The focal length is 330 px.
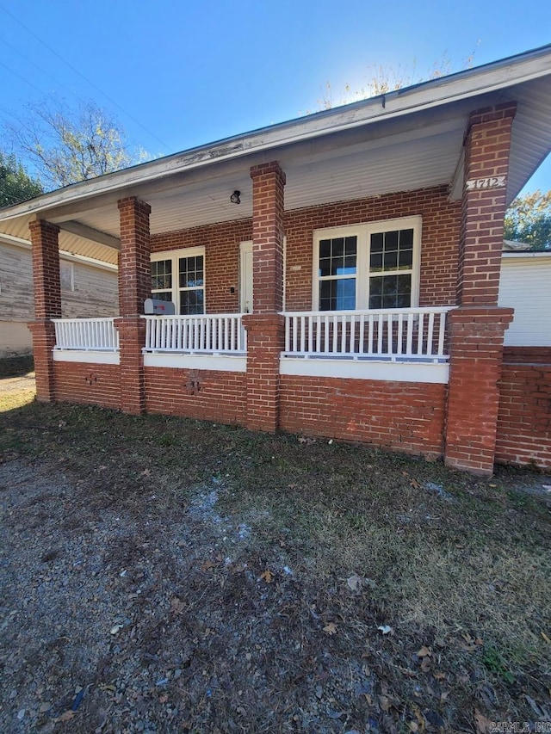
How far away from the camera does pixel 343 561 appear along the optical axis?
2.24 m

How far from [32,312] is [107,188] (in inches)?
425

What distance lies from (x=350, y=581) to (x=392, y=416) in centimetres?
219

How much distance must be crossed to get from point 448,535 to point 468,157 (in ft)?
11.9

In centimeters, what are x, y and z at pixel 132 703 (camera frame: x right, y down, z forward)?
(-62, 145, 141)

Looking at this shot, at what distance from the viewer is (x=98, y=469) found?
12.2ft

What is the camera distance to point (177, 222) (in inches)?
278

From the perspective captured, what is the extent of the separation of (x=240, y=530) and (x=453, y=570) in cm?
151

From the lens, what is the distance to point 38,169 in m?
18.0

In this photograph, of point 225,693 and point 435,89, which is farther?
point 435,89

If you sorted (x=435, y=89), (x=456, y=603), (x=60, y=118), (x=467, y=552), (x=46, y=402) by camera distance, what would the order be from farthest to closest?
(x=60, y=118)
(x=46, y=402)
(x=435, y=89)
(x=467, y=552)
(x=456, y=603)

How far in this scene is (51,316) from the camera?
6676 millimetres

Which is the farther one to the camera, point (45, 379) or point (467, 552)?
point (45, 379)

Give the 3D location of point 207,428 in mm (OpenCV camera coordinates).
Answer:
(-985, 904, 4781)

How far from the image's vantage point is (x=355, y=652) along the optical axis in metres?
1.62

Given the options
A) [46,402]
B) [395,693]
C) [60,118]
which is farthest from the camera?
[60,118]

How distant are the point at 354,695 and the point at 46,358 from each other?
7.39 meters

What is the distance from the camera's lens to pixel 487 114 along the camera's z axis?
326cm

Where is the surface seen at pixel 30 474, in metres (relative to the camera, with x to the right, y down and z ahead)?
(-2.70, 1.19, 3.62)

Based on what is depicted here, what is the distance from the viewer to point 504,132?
324cm

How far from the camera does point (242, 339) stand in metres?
5.31

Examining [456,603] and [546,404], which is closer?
[456,603]

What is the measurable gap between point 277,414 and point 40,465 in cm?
289
